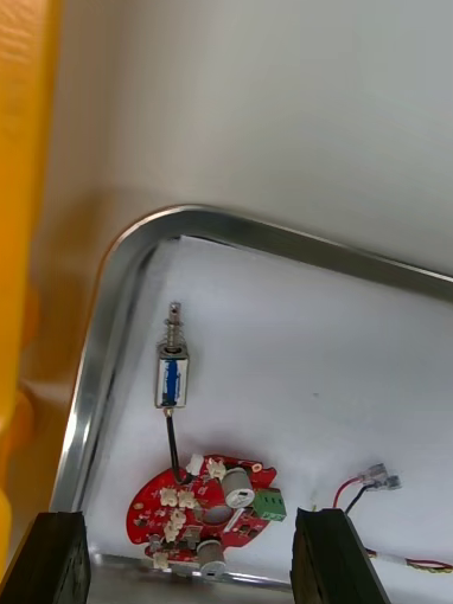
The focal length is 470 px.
> Give me the depth of the metal tray at (112, 294). Give it in centimeters. Reply in plain English.
The distance from the camera to the metal tray at (112, 294) comes out to 18.8 cm.
> Give me the direct distance from pixel (439, 290) to the metal tray at (112, 294). Give it in centimeters. Reply in plain English.
A string stretched from pixel (439, 290) to the metal tray at (112, 294) would measure 14.0 cm.
> Along the viewing direction, how far away is pixel (440, 379)? Give it in centimeters. Reply in plain English.
The picture puts pixel (440, 379) at a depth of 26.1 cm.
> What's the camera depth reading for pixel (305, 244)? Give it in centimeters. Reply in plain English.
From where the picture was taken, pixel (305, 244) is about 19.0 cm away.
